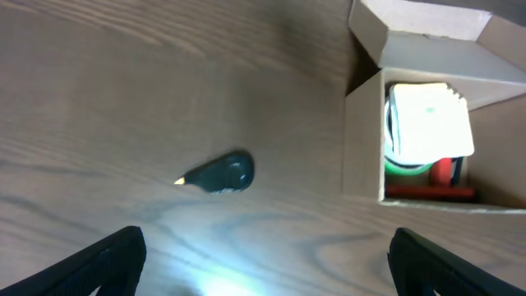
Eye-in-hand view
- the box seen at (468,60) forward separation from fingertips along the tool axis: 26.5 centimeters
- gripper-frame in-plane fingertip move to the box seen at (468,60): right by 24.8 centimeters, up by 2.7 centimeters
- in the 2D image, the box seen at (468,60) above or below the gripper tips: above
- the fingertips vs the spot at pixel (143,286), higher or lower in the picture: higher
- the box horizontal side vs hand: right
